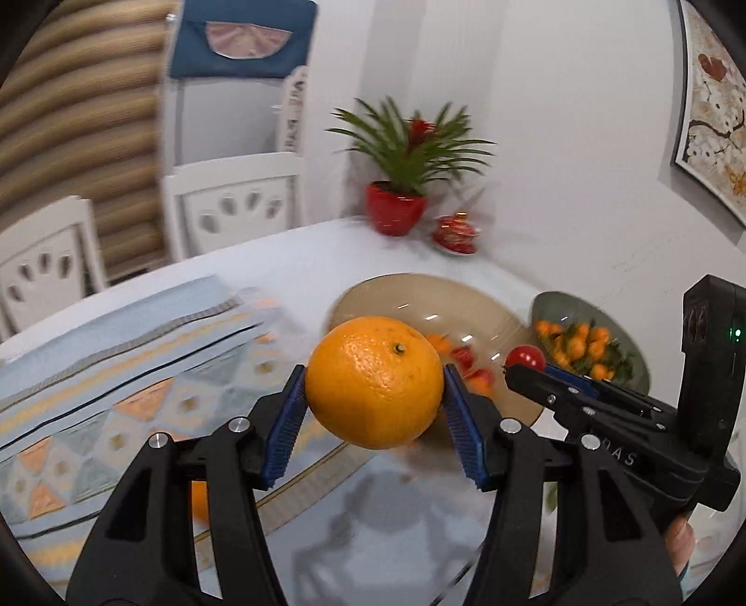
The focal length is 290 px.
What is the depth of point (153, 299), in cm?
35.9
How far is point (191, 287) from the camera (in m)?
0.401
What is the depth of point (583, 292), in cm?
53.5
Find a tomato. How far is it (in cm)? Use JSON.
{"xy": [529, 356], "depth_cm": 16.1}
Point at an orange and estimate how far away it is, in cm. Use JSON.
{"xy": [374, 375], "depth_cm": 9.6}
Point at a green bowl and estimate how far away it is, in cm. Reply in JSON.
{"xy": [558, 308], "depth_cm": 44.7}
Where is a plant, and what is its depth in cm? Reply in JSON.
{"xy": [415, 152], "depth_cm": 55.5}
